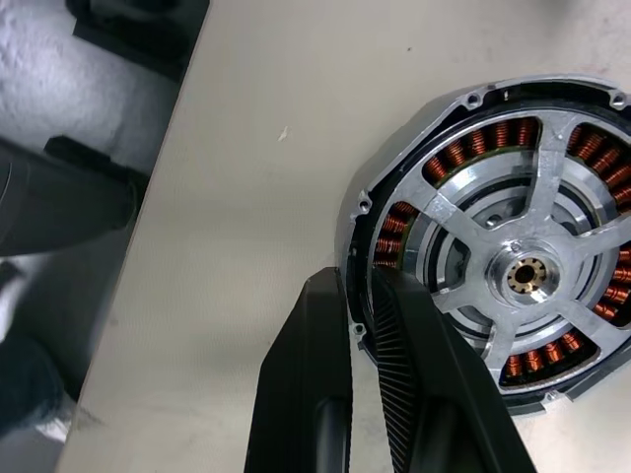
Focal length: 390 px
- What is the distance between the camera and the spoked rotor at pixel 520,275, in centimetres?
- Approx. 10.7 centimetres
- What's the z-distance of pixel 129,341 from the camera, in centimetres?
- Approx. 12.3 centimetres
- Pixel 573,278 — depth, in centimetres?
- Approx. 10.7 centimetres
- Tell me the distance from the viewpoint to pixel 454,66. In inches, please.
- Approx. 4.8 inches
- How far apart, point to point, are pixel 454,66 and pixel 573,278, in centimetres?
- Approx. 7.3 centimetres
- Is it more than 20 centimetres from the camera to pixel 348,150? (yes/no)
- No
